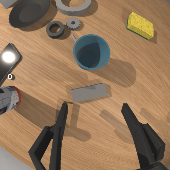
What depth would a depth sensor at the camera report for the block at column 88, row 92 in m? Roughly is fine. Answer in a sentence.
Relative to the camera, the block at column 88, row 92 sits at a depth of 0.25 m.
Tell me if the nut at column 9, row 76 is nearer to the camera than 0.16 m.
Nope.
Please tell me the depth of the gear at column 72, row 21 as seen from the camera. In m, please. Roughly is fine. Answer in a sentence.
Measured from the camera, the gear at column 72, row 21 is 0.25 m away.
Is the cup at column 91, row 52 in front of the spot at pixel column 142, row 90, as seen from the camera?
Yep.
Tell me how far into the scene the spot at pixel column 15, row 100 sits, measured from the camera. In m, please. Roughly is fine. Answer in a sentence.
In this image, the depth of the spot at pixel column 15, row 100 is roughly 0.22 m.
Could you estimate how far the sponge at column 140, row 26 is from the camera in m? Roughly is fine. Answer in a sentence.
Seen from the camera, the sponge at column 140, row 26 lies at a depth of 0.24 m.
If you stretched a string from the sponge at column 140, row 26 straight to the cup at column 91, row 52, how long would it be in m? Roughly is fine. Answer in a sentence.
The distance from the sponge at column 140, row 26 to the cup at column 91, row 52 is 0.19 m.
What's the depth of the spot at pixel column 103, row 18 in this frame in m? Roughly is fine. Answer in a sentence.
The estimated depth of the spot at pixel column 103, row 18 from the camera is 0.27 m.
